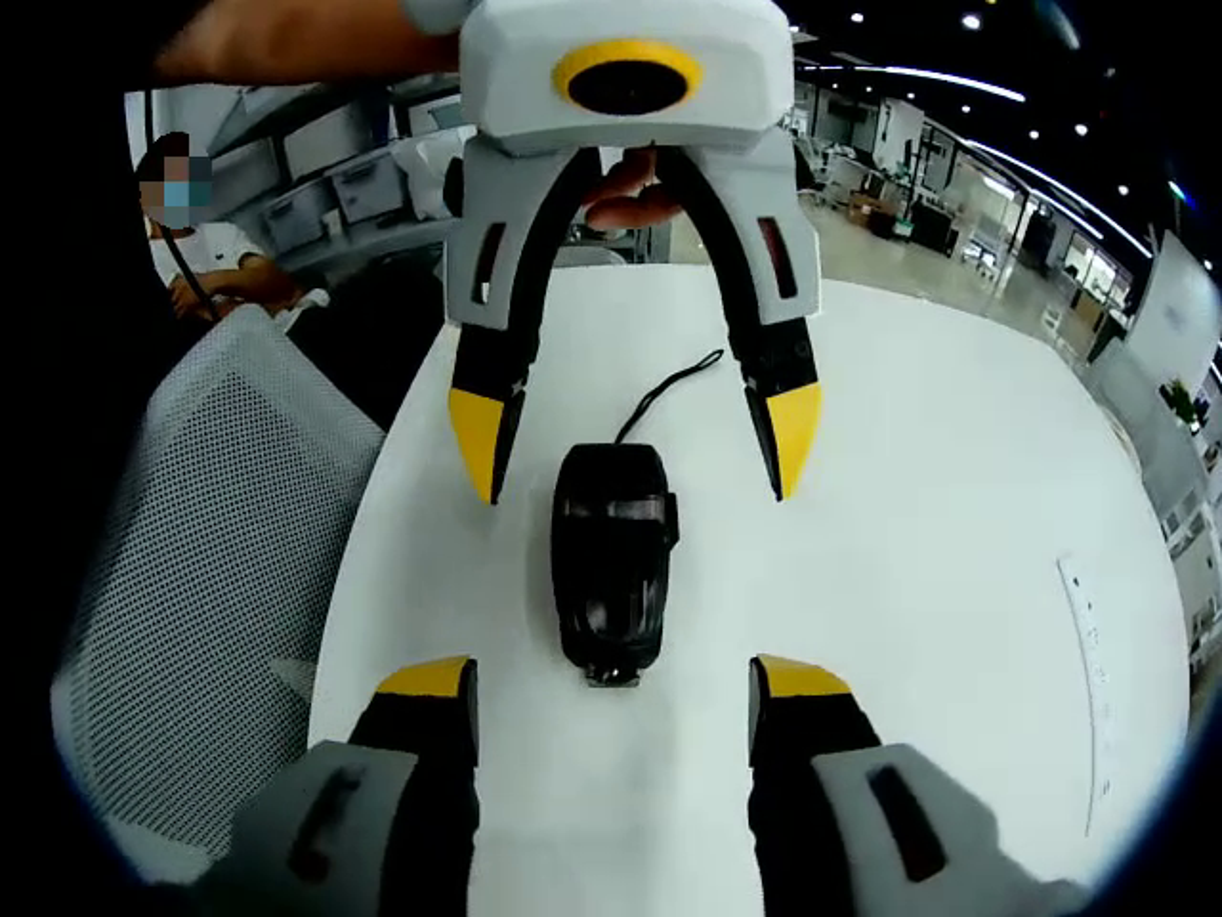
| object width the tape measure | 1.8 in |
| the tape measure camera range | 5.5 in |
